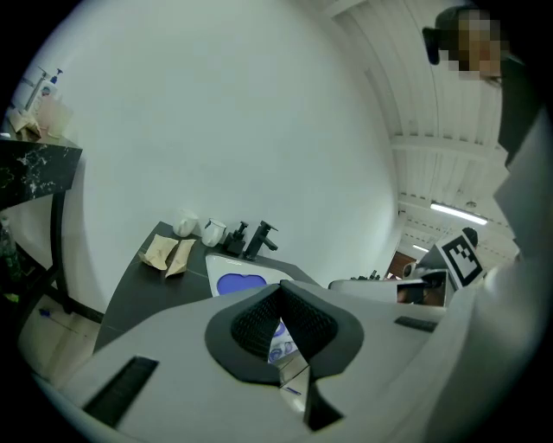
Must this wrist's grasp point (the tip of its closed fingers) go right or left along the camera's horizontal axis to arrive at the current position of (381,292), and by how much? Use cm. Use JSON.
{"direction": "right", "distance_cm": 9.4}

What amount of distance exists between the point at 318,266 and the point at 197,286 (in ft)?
3.29

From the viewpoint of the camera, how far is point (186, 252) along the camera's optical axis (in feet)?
0.99

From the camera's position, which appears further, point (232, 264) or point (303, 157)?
point (303, 157)

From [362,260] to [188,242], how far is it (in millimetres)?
2182

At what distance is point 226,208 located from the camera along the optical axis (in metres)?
0.51

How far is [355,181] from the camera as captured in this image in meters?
1.00

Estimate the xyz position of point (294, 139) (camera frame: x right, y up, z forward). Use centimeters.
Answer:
(8.3, 40.4, 58.6)

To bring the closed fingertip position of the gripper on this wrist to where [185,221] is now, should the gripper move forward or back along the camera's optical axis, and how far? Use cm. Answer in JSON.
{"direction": "forward", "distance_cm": 25.9}

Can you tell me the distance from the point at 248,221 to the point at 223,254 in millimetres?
184

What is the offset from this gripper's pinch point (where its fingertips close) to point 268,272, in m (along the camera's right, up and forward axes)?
(-0.052, -0.199, 0.492)

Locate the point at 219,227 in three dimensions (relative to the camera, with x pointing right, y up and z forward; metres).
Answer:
(-0.208, -0.026, 0.448)

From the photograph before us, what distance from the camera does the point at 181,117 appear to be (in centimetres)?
31.7

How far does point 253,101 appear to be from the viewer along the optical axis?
0.43 metres

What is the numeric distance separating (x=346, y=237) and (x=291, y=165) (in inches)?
37.15

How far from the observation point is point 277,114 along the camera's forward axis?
501mm

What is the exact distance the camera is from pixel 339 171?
2.767 ft

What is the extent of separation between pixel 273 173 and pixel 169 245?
48.9 cm

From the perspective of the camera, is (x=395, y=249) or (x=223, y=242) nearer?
(x=223, y=242)

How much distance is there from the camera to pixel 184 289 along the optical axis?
211mm

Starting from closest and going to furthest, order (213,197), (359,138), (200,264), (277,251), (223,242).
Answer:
(200,264) < (213,197) < (223,242) < (277,251) < (359,138)

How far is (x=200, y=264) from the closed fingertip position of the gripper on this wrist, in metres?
0.32

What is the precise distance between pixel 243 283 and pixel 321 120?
88.9 cm

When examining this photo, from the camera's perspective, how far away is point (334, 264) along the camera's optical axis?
121.8 cm

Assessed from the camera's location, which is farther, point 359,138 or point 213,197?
point 359,138

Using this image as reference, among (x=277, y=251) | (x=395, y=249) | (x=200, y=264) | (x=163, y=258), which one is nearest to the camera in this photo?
(x=163, y=258)

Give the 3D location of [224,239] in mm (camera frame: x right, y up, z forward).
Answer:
(-232, -81, 543)
